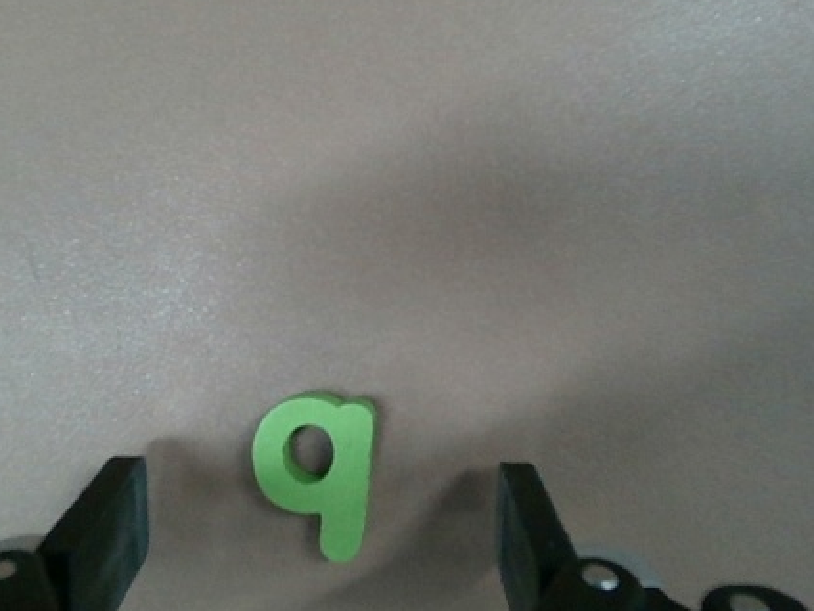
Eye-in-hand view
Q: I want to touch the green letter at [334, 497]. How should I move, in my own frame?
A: Right: 0.3 centimeters, up: 0.8 centimeters, back: 1.2 centimeters
